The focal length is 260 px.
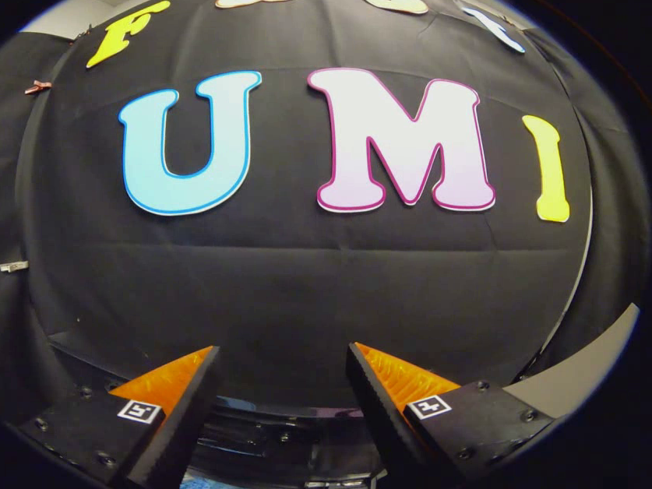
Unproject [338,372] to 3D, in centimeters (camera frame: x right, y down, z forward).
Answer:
(3.4, 28.8, 44.5)

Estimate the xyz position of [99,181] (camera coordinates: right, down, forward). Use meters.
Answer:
(-0.473, -0.160, 0.366)

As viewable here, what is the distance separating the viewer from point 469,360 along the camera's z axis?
18.05 inches

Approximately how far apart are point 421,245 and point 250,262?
0.954 feet

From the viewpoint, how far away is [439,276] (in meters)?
0.43

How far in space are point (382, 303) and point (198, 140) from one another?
461 millimetres

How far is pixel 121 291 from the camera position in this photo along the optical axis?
0.40 meters

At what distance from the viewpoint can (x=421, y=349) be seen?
0.45m

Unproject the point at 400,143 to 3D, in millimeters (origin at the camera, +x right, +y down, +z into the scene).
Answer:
(131, -193, 390)

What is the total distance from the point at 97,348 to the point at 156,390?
2.226 ft

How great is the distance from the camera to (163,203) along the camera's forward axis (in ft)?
1.27

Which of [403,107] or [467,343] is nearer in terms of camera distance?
[403,107]

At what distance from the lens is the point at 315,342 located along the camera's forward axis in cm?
43.5

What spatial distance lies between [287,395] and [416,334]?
0.30 m

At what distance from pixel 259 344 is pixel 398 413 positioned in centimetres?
41.1

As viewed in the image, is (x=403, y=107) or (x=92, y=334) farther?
(x=92, y=334)

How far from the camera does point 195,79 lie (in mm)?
348

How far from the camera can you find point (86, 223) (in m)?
0.38

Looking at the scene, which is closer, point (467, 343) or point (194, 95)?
point (194, 95)

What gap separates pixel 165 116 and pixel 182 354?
56.1cm

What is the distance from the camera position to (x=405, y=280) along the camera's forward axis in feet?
1.40
